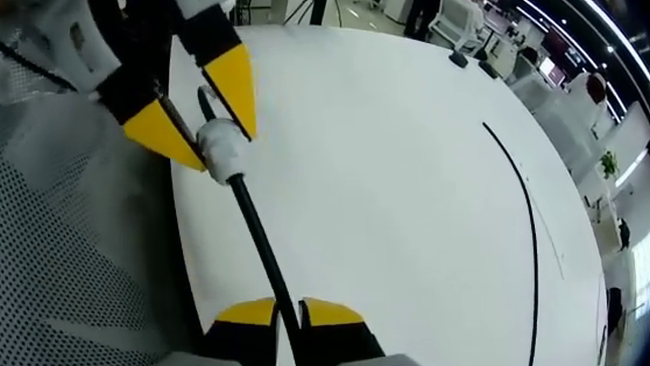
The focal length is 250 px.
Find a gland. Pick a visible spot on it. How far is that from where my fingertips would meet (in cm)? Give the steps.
Where the fingertips would meet: pixel (301, 304), depth ≈ 12.5 cm
Gland: pixel (218, 146), depth ≈ 10.7 cm
Forward = object depth - fingertip depth = 10.7 - 12.5 = -1.8 cm
Right of the fingertips ≈ -3.8 cm
Down from the fingertips ≈ -8.2 cm
Total distance = sqrt(forward^2 + right^2 + down^2) = sqrt((-1.8)^2 + (-3.8)^2 + (-8.2)^2) = 9.2 cm
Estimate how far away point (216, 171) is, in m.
0.107
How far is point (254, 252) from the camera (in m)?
0.196
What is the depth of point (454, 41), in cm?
182.0
